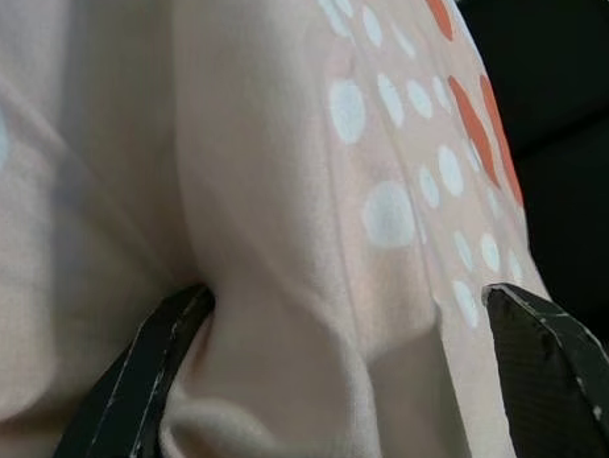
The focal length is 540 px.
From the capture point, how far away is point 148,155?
9.9 cm

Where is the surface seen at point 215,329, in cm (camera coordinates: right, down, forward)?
(-1.5, 1.7, 8.8)

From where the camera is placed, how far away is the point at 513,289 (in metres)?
0.10

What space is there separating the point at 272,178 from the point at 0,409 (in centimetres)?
5.0

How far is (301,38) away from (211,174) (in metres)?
0.03

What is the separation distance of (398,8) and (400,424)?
0.16 metres

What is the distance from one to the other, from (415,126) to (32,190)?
124 mm

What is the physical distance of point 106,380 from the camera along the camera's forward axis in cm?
7.7

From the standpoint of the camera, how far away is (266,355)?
0.08 m

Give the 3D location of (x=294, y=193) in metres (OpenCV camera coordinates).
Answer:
(-0.002, -0.005, 0.083)

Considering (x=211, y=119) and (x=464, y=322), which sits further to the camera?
(x=464, y=322)

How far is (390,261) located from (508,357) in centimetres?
2.8

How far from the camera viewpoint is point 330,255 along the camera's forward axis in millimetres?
83

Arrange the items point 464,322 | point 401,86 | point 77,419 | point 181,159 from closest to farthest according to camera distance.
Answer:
point 77,419 → point 181,159 → point 464,322 → point 401,86

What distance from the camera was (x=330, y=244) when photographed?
8.4 centimetres

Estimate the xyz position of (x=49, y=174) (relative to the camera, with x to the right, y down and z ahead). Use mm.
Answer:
(-43, -9, 90)

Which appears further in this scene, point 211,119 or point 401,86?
point 401,86

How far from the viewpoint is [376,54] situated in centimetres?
16.4

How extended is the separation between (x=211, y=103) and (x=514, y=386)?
0.239 ft

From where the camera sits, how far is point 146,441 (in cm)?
6.9

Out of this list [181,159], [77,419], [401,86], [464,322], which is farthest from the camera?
[401,86]

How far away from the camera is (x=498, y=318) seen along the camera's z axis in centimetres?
10.4
